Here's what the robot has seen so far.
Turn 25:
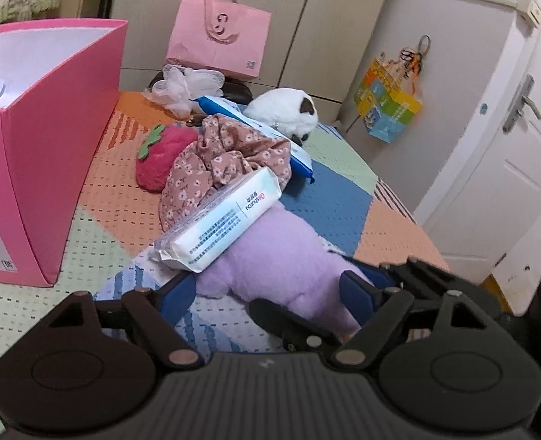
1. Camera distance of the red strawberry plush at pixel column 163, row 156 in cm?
Approximately 19.9 centimeters.
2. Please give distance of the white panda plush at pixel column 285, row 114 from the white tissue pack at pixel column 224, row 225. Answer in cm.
Approximately 18.5 centimeters.
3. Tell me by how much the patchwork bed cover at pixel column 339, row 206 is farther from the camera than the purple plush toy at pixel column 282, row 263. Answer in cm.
Approximately 12.5 centimeters.
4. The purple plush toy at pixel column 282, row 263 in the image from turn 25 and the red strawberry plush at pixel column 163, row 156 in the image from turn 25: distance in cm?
Approximately 12.0 centimeters.
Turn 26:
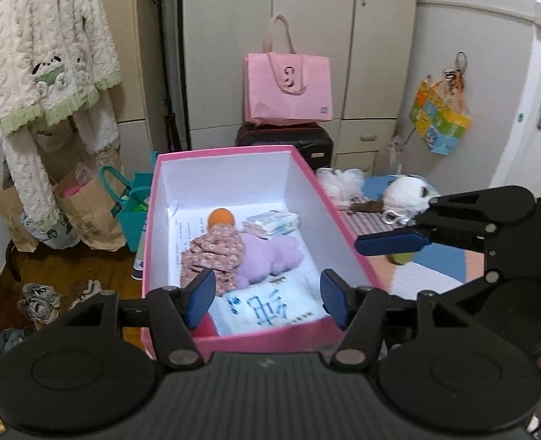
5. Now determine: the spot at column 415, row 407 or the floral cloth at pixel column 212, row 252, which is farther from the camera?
The floral cloth at pixel column 212, row 252.
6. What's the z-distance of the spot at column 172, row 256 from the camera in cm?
Approximately 37.8 centimeters.
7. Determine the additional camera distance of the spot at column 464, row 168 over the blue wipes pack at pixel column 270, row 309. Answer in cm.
Approximately 62.3 centimeters.
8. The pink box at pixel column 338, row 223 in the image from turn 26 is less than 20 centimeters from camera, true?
No.
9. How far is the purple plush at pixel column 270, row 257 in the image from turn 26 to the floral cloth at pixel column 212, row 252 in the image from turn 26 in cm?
Approximately 7.6 centimeters.
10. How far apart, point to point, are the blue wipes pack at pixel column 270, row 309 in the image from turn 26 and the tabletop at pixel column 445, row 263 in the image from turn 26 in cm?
Approximately 29.9 centimeters.
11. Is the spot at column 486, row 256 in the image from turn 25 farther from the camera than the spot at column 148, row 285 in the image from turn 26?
Yes.
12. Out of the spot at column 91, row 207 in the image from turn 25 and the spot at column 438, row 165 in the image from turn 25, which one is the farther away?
The spot at column 438, row 165 in the image from turn 25.
